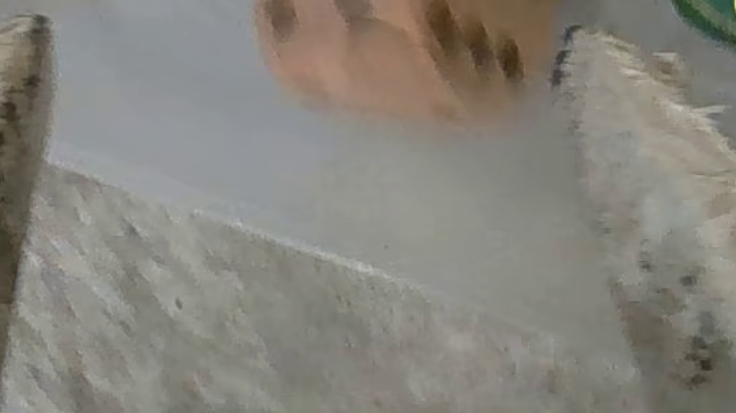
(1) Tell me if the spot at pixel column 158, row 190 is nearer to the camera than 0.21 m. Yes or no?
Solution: No.
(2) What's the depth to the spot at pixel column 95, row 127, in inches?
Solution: About 13.3 in.
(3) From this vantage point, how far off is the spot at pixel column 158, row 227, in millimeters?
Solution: About 355 mm.
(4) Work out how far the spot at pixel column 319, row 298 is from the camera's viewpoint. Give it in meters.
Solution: About 0.331 m.
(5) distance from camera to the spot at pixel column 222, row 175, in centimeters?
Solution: About 31.9 cm.
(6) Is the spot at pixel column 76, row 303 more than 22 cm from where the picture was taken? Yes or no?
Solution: Yes.
